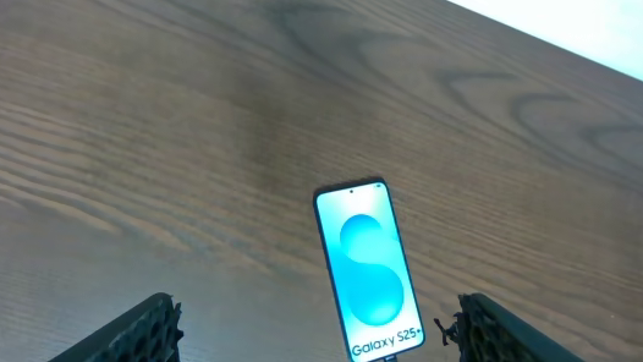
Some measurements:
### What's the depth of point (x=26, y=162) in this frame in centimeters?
32.2

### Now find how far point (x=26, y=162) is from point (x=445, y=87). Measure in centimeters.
40.9

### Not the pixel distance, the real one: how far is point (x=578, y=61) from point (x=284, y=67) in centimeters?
37.6

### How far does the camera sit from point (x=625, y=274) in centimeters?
44.9

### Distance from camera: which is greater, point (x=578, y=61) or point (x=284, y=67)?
point (x=578, y=61)

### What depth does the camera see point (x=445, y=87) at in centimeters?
44.0

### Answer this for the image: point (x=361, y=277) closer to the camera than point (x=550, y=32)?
yep

